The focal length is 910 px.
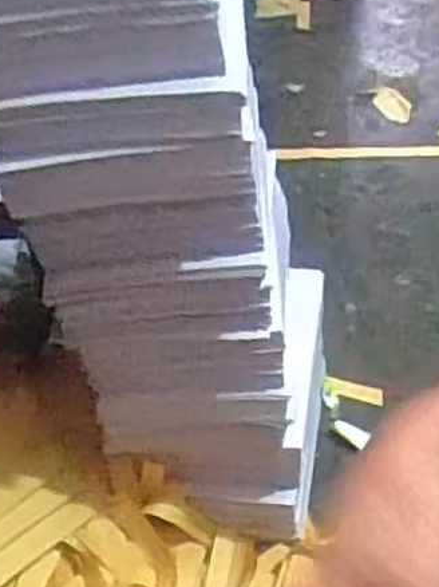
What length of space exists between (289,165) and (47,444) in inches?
42.01

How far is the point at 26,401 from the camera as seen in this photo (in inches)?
55.31

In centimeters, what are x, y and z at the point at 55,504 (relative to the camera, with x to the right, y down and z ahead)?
(-24.0, 30.9, 131.3)

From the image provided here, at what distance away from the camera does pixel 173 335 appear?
115.5 centimetres

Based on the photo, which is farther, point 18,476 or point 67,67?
point 18,476

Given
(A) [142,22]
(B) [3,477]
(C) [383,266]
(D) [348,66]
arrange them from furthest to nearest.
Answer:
(D) [348,66] → (C) [383,266] → (B) [3,477] → (A) [142,22]

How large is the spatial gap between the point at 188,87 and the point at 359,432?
88.0cm

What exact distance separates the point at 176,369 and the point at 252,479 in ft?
0.950

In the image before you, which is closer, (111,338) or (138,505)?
(111,338)

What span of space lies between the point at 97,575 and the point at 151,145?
0.674 meters

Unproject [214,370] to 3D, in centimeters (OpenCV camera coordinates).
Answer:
(-0.6, 10.3, 120.0)

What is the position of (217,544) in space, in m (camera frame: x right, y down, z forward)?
(-0.003, 0.398, 1.405)

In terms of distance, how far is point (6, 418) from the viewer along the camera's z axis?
1.360 metres

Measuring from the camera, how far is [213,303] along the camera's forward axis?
3.665 feet

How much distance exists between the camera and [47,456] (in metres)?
1.355

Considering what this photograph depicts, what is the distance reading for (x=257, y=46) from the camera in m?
2.492

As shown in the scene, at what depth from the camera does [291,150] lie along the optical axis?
2.223 meters

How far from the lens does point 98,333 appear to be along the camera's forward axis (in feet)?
3.799

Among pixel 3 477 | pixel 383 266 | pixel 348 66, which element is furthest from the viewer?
pixel 348 66

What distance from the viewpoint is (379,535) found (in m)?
0.289

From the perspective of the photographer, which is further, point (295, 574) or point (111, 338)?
point (295, 574)

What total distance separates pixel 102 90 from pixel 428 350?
106.3 cm

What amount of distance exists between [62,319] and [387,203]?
109.5 cm
